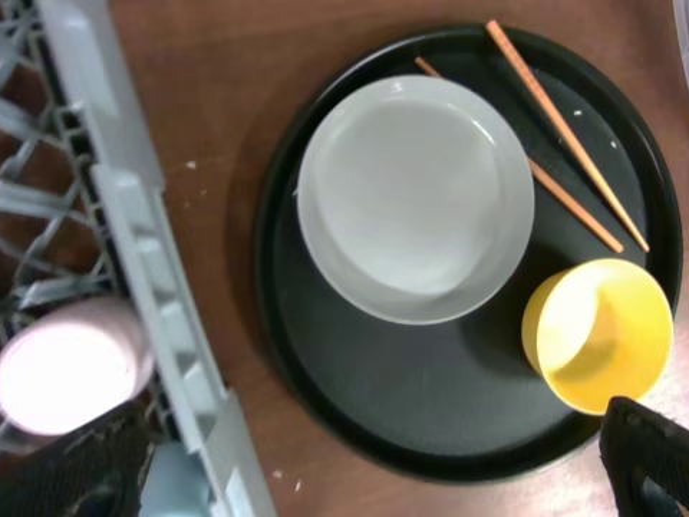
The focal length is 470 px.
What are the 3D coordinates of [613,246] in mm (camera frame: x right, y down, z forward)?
(235, -11, 388)

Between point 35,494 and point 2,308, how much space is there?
0.968ft

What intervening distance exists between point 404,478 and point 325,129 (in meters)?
0.281

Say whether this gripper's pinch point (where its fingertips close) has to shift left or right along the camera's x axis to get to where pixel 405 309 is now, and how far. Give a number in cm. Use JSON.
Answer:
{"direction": "right", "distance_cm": 4.1}

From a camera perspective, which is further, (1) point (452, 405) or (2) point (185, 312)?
(1) point (452, 405)

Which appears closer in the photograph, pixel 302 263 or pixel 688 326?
pixel 302 263

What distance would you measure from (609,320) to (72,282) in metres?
0.411

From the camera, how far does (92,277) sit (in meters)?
0.320

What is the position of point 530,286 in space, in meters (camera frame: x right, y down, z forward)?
(0.157, 0.024, 0.383)

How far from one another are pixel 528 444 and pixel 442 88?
0.301 meters

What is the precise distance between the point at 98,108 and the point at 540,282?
338mm

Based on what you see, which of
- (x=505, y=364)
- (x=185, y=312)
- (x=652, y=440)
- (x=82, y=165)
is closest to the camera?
(x=652, y=440)

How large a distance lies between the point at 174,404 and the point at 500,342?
254 millimetres

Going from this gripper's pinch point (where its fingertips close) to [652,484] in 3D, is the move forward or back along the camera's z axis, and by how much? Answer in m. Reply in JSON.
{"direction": "back", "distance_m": 0.018}

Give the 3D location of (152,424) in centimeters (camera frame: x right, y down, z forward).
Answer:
(-13.4, 11.7, 33.7)

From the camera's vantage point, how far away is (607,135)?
1.278 feet

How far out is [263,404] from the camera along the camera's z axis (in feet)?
1.174

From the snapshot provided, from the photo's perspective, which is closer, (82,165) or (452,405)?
(82,165)

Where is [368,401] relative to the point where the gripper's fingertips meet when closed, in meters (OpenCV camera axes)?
(0.013, 0.078, 0.271)

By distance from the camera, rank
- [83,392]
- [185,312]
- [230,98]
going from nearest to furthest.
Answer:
[83,392], [185,312], [230,98]

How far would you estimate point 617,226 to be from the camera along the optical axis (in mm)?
393

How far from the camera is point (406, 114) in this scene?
362 millimetres

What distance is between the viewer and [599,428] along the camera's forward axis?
14.75 inches

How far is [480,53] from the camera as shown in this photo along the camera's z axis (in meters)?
0.372

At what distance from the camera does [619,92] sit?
373 millimetres

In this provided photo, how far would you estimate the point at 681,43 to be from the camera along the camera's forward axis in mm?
401

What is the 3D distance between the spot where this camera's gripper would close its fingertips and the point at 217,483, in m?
0.197
